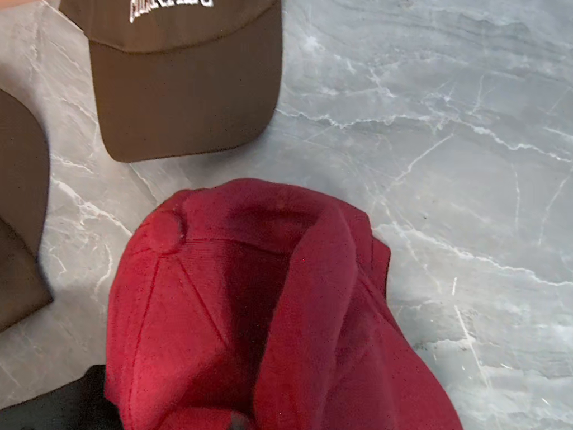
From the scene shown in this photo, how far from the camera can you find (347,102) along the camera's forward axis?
0.303 metres

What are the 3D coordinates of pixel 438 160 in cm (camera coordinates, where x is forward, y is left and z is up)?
(28.8, -11.1, 3.8)

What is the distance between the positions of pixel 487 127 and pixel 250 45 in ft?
0.618

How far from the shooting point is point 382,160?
0.290m

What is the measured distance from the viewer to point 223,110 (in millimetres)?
282

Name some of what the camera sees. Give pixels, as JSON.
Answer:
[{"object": "top red fabric cap", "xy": [263, 317]}]

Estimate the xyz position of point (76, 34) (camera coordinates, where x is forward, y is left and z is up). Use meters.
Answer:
(0.336, 0.192, 0.153)

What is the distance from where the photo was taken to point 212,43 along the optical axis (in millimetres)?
285

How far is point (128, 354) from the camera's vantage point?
0.147 m

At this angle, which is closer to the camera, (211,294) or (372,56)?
(211,294)

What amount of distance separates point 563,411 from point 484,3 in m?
0.281

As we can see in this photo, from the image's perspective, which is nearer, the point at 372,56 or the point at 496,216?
the point at 496,216

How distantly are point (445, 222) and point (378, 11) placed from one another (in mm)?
170

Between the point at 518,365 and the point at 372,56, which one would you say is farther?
the point at 372,56

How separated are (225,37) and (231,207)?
18.8cm

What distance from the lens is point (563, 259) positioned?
0.874 feet

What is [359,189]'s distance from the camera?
28.7 centimetres

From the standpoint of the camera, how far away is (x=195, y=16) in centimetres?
27.0
